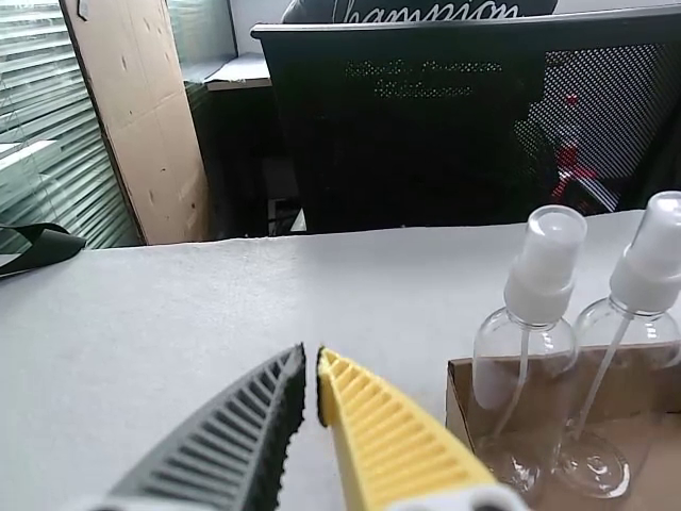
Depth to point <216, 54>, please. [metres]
2.334 metres.

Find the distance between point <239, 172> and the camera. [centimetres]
224.1 centimetres.

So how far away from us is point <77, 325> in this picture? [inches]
17.5 inches.

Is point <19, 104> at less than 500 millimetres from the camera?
No.

